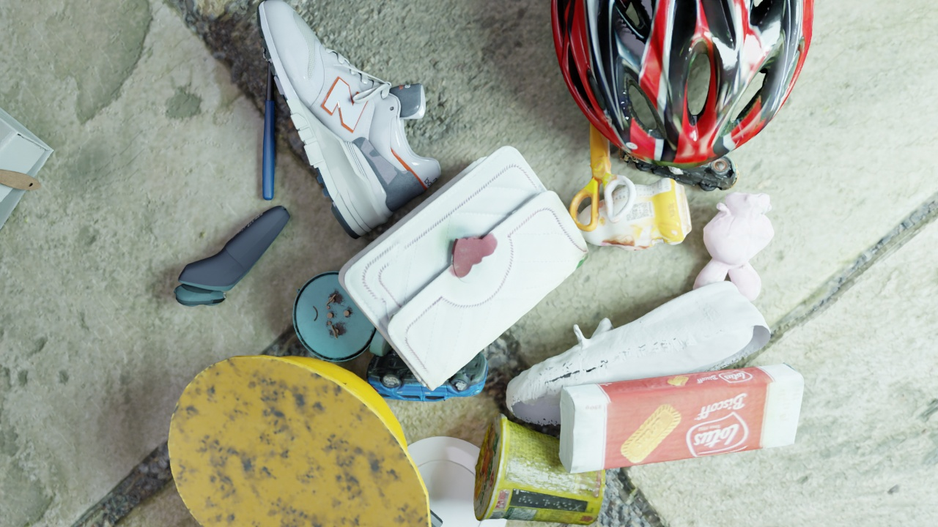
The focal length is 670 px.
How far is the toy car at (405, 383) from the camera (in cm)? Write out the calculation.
Opposite edges: (367, 372), (487, 378)
True span parallel to the image plane: about 11.9 cm
Span in pixels = sqrt((487 - 367)^2 + (378 - 372)^2) = 120 px
Distance = focal length * true span / span in pixels = 670 * 11.9 / 120 = 66.4 cm
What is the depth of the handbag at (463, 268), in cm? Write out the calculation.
Opposite edges: (381, 335), (556, 194)
True span parallel to the image plane: about 20.5 cm
Span in pixels = sqrt((556 - 381)^2 + (335 - 194)^2) = 225 px
Distance = focal length * true span / span in pixels = 670 * 20.5 / 225 = 61.0 cm
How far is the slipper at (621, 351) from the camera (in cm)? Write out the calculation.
Opposite edges: (505, 400), (759, 311)
True span parallel to the image plane: about 25.3 cm
Span in pixels = sqrt((759 - 505)^2 + (400 - 311)^2) = 269 px
Distance = focal length * true span / span in pixels = 670 * 25.3 / 269 = 63.0 cm
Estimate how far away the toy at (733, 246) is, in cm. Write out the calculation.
Opposite edges: (766, 194), (746, 297)
True span parallel to the image plane: about 9.9 cm
Span in pixels = sqrt((766 - 746)^2 + (297 - 194)^2) = 105 px
Distance = focal length * true span / span in pixels = 670 * 9.9 / 105 = 63.2 cm
